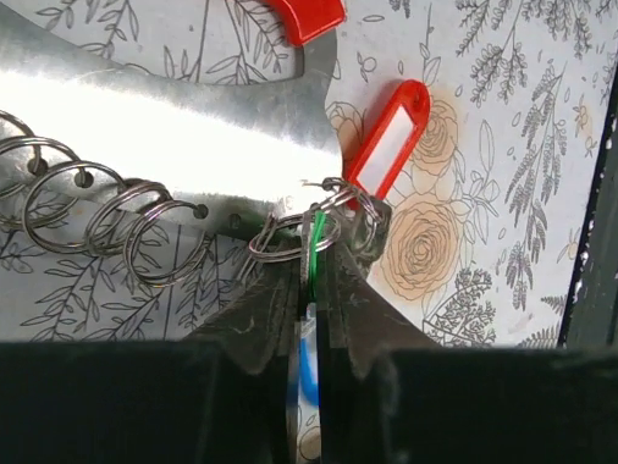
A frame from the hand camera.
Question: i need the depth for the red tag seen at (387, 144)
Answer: 17.1 cm

